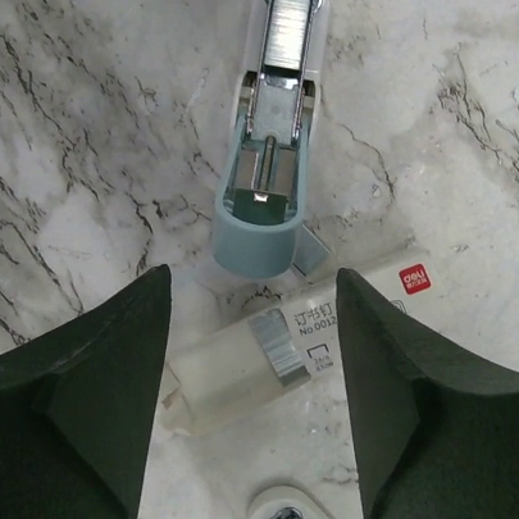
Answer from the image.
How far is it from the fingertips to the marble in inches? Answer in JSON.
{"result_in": 4.4}

